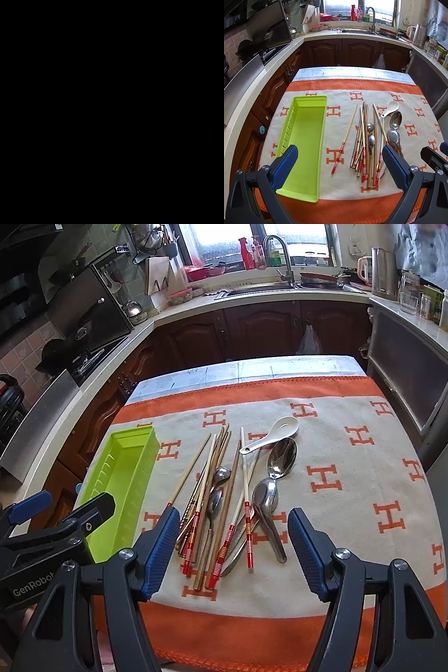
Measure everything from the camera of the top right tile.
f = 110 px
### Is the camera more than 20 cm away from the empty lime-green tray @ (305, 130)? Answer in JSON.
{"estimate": true}

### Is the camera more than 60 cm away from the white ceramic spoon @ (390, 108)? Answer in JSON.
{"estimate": false}

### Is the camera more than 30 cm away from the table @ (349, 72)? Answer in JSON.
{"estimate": true}

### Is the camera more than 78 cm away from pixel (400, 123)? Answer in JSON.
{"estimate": false}

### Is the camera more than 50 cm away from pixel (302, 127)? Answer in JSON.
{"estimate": false}

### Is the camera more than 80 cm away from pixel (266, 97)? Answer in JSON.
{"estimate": false}

